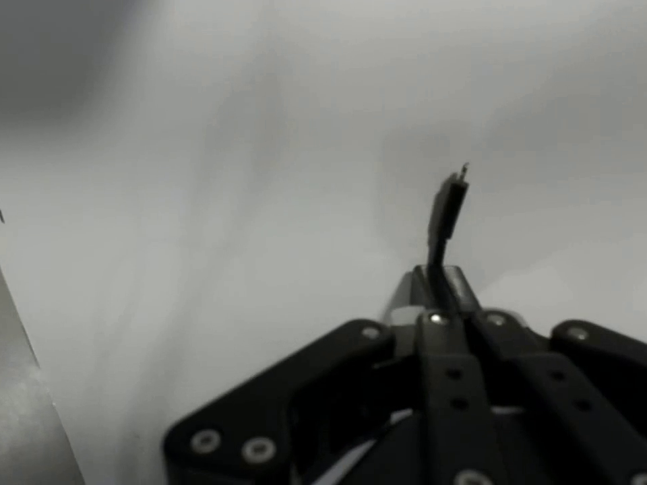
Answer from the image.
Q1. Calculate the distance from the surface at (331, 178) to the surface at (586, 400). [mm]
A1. 106 mm

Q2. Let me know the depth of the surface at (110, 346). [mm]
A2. 176 mm

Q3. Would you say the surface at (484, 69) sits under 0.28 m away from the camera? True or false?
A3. True

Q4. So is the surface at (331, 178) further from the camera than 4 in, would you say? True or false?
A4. True

